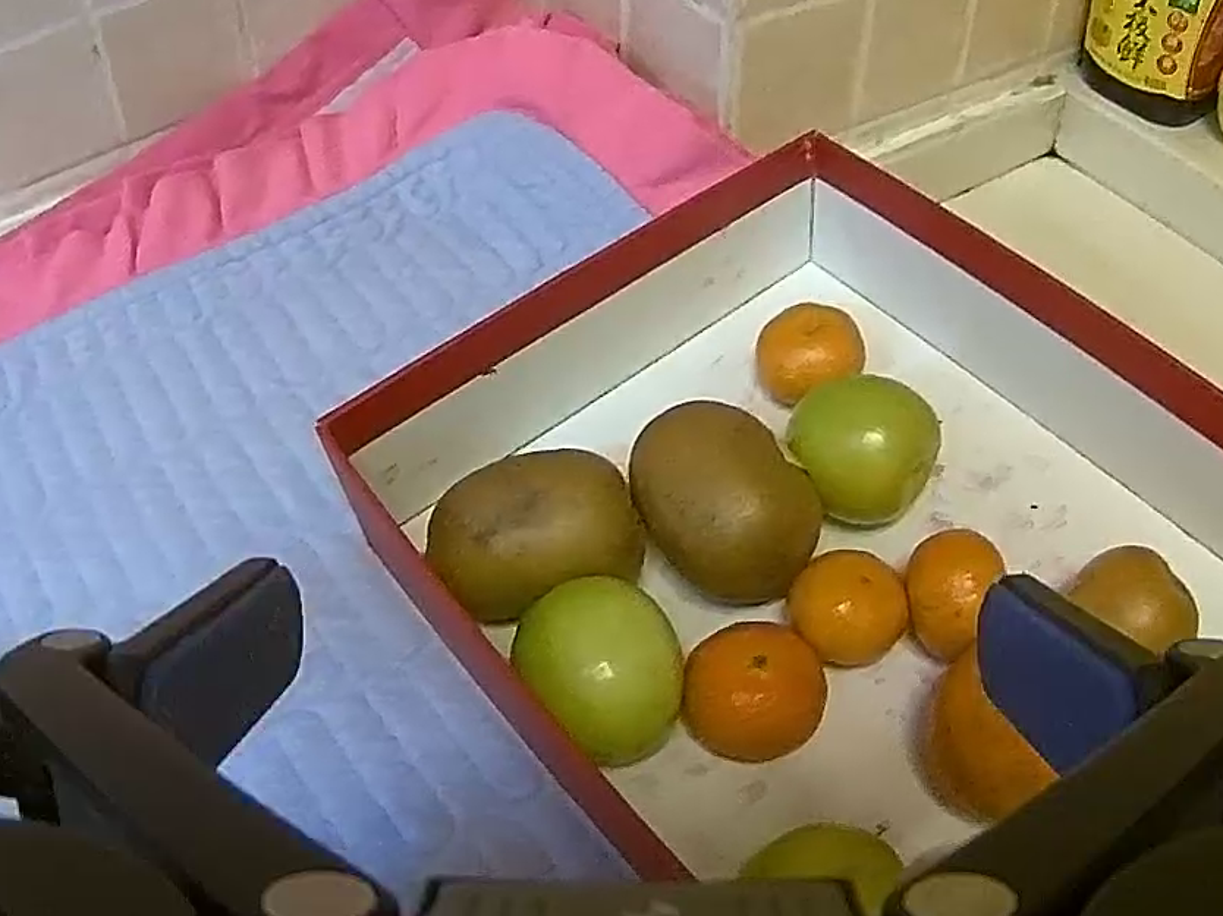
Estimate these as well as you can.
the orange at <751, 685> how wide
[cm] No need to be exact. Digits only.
4

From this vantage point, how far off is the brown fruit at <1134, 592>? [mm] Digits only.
299

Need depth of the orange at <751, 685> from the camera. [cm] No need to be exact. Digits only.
30

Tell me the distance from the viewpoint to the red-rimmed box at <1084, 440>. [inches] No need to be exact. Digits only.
15

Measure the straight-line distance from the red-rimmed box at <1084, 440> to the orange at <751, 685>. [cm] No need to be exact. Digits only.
16

